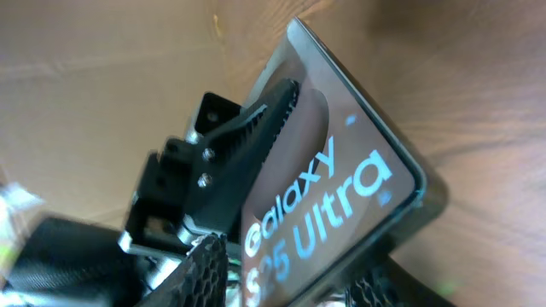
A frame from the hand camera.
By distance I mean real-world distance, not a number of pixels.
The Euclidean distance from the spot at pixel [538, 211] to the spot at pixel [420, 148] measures 0.098 m.
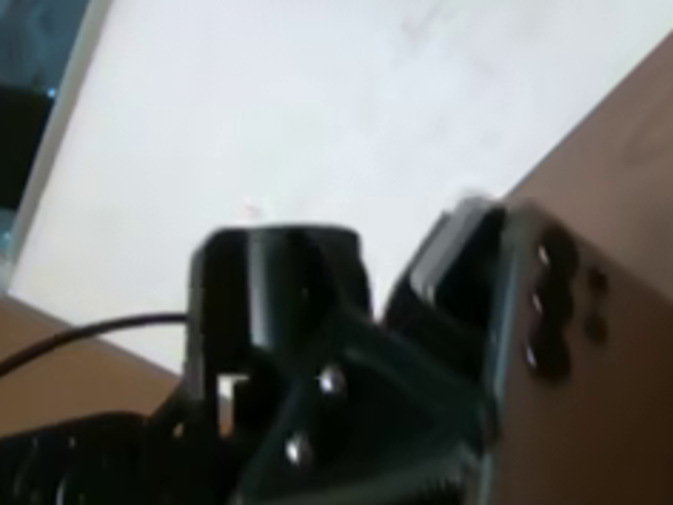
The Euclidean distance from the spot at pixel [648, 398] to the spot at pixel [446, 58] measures 0.513 m.
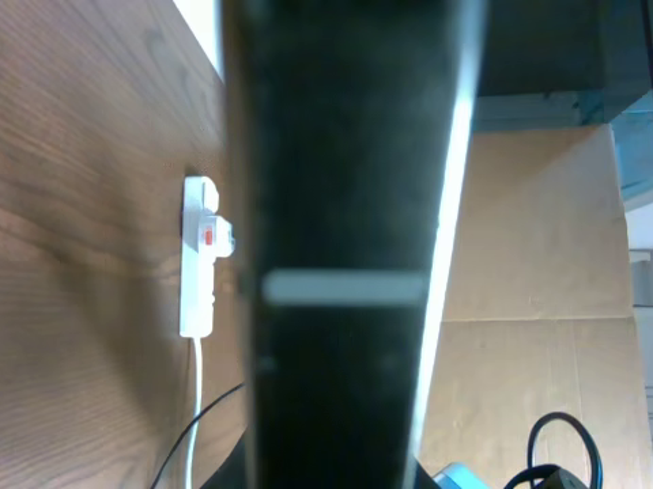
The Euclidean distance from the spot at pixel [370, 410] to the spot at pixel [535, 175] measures 1.009 m.
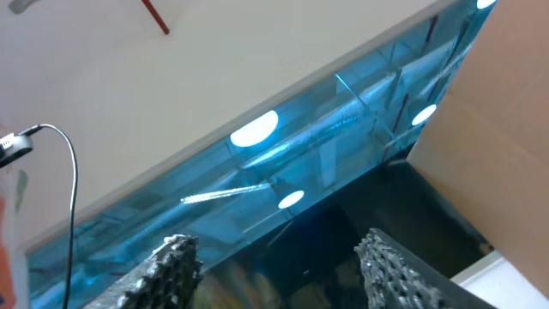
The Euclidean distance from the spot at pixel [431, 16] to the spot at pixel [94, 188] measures 1.598 m.
